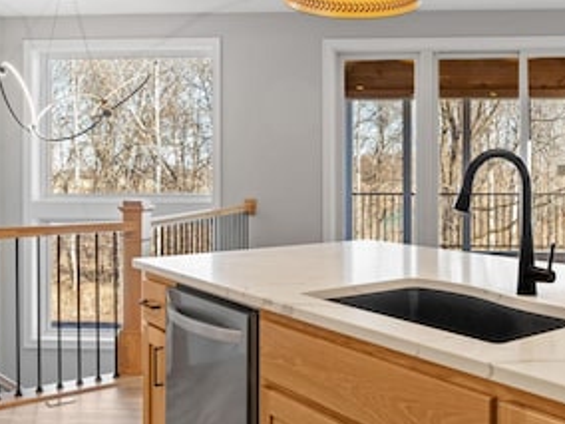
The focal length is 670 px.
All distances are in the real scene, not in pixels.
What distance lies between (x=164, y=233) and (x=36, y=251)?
1.32 meters

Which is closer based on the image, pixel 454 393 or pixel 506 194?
pixel 454 393

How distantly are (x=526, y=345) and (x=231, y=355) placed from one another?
0.91 metres

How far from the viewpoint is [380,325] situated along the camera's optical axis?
54.6 inches

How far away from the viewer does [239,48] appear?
543 cm

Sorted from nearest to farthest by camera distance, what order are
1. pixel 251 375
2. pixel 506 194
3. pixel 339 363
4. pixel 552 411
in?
pixel 552 411 → pixel 339 363 → pixel 251 375 → pixel 506 194

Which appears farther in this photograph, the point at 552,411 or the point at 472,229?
the point at 472,229

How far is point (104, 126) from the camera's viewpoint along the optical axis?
5883 mm

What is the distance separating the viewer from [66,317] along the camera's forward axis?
5.90m

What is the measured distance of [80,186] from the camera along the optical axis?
593cm

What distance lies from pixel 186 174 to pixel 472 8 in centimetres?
267

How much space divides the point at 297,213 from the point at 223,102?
42.2 inches

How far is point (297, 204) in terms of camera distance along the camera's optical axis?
5.40m

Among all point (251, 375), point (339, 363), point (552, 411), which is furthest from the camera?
point (251, 375)

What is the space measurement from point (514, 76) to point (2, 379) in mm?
4589

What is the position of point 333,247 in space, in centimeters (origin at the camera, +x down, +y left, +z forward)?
(14, -21, 264)

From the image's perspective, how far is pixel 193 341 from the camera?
2046 mm

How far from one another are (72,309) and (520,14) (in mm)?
4299

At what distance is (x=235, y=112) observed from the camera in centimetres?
548

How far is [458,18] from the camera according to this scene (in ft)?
16.1

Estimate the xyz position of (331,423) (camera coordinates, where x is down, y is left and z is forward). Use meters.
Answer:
(0.47, -0.12, 1.52)

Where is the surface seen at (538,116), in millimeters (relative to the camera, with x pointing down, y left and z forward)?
(-751, -2011, 4958)

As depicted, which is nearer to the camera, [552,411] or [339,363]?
[552,411]
